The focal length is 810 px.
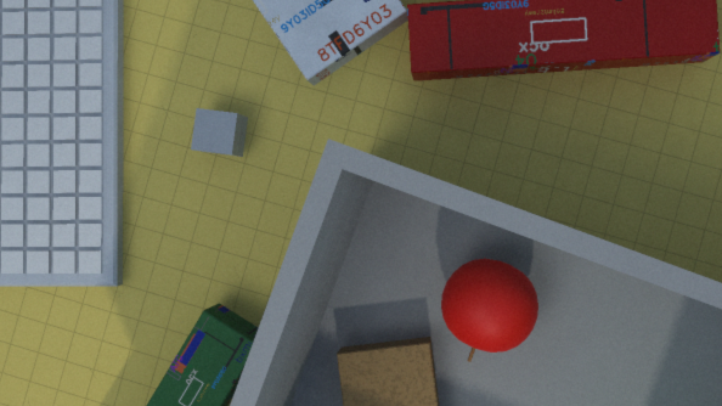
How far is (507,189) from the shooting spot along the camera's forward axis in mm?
569

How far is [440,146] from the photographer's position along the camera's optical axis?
1.885ft

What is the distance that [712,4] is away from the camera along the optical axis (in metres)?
0.515

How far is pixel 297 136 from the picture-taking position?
586 mm

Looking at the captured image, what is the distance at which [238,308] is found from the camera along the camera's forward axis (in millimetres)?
592

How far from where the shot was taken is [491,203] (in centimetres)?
40.3

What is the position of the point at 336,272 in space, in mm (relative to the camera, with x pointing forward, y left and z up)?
(558, 17, -48)

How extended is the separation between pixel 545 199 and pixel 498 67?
10.2cm

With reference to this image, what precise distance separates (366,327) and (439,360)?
0.185 ft

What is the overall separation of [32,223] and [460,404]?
33.0cm

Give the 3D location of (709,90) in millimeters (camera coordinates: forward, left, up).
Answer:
(552, -243, 78)

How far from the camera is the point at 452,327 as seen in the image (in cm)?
52.4

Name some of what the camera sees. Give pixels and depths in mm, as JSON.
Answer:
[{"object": "box", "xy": [327, 3], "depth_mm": 555}, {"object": "keyboard", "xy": [33, 78], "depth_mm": 591}, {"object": "cube", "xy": [219, 133], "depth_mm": 563}]

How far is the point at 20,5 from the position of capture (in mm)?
592

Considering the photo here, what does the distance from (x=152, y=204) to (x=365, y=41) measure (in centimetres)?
19.5
